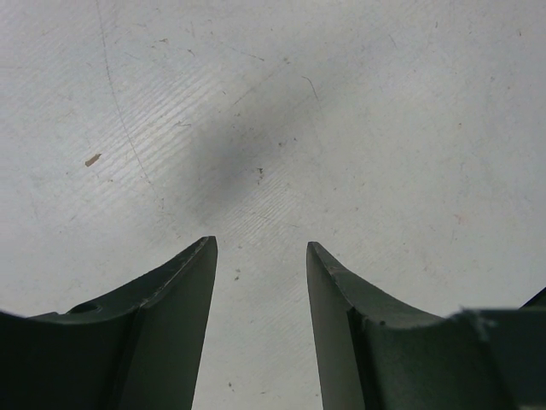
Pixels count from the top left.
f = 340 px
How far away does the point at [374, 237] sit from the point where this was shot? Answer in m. 0.274 m
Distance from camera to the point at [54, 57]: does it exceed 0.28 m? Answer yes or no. no
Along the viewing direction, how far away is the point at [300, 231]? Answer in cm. 26.1 cm
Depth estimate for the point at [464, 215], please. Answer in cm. 28.5 cm
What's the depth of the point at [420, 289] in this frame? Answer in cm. 29.5 cm
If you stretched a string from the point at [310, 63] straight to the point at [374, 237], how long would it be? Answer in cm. 14.3 cm
